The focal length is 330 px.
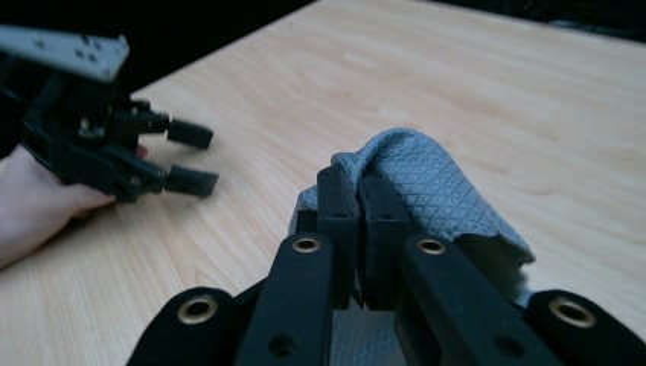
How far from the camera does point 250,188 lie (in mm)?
292

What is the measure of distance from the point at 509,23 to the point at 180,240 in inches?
17.65

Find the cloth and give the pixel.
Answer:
(427, 183)

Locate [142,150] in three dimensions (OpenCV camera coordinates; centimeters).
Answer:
(-16.7, -3.0, 30.7)

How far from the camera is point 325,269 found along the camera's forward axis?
0.211 ft

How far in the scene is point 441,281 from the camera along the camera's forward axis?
6.1cm

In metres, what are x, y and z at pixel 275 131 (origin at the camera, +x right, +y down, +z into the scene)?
(-0.049, -0.052, 0.340)

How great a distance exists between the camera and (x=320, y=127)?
13.11 inches

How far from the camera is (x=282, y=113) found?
0.36 m

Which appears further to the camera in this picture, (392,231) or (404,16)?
(404,16)

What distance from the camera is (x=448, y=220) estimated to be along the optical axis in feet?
0.38

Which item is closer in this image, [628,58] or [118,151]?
[118,151]

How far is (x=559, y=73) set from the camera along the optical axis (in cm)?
32.6

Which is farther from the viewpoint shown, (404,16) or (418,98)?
(404,16)

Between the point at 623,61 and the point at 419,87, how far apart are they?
19.4 centimetres

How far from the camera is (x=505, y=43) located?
14.94 inches

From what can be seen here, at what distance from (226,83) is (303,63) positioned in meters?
0.10

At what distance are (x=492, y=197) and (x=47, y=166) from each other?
0.32m
